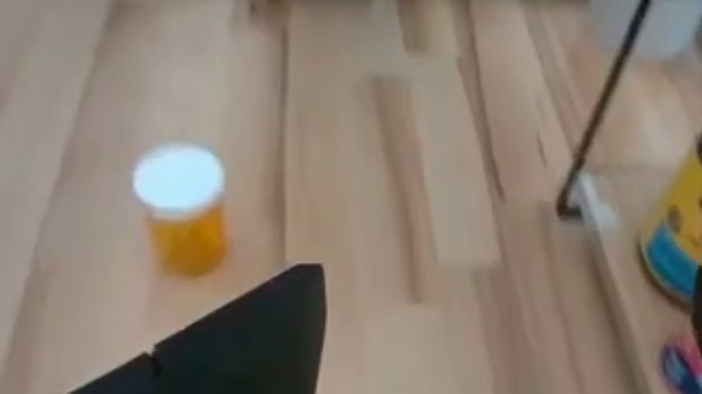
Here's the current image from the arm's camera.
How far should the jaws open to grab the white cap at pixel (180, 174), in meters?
roughly 0.044 meters

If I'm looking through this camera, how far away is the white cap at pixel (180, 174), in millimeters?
Close to 364 millimeters.

